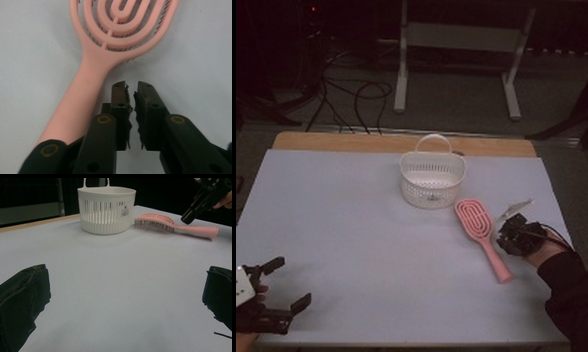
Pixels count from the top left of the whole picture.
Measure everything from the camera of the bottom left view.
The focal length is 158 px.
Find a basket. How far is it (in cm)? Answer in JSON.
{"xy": [106, 208], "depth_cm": 37.0}
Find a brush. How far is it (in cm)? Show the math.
Location: (171, 225)
Opposite edges: (137, 217), (216, 235)
Apparent size = √((216 − 137)² + (235 − 217)²) = 81 px
True size ≈ 21.7 cm
Distance = focal length × true size ÷ apparent size = 158 × 21.7 ÷ 81 = 42.3 cm
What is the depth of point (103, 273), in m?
0.269
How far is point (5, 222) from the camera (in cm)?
158.3
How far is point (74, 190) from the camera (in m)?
1.859
